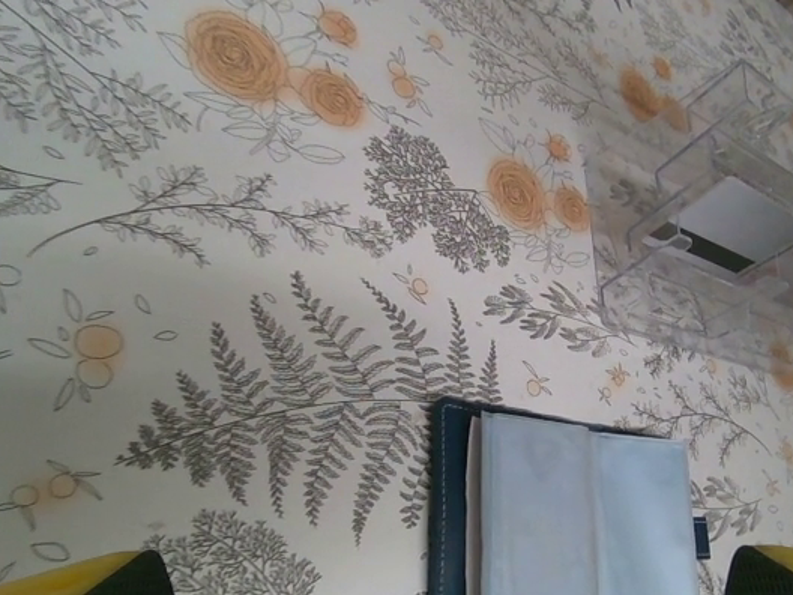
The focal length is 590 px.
To set a sponge in the same half of the image as the wallet, should the robot put it in the left or right half?
right
Panning which way, left or right, would bring the wallet through the centre of the view before it exits?
right
